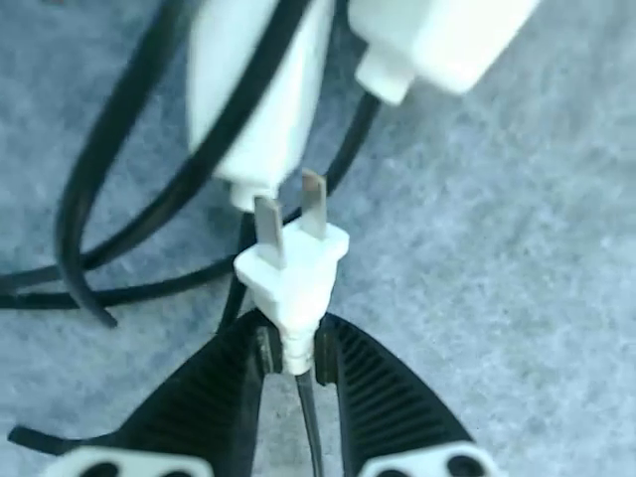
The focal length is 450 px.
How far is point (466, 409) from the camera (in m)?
0.142
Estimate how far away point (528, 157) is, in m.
0.113
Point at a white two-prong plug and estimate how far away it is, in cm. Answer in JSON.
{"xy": [288, 270], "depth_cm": 10.2}
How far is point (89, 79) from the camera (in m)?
0.105
